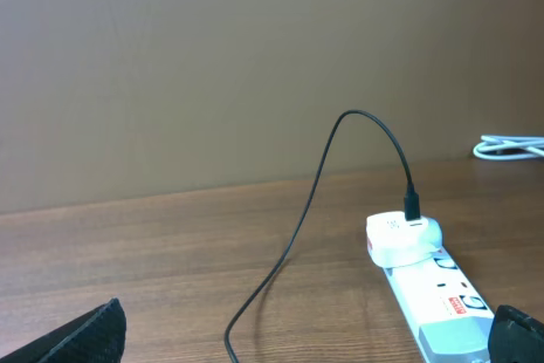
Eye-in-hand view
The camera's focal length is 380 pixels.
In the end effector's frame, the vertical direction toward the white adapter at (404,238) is down.
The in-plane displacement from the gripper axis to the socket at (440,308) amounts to 0.106 metres right and 0.146 metres down.
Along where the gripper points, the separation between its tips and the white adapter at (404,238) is 0.227 metres.
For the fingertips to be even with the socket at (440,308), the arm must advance 0.164 metres.
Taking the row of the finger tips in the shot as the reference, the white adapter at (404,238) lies above it.
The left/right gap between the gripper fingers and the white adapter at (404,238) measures 0.088 metres right.
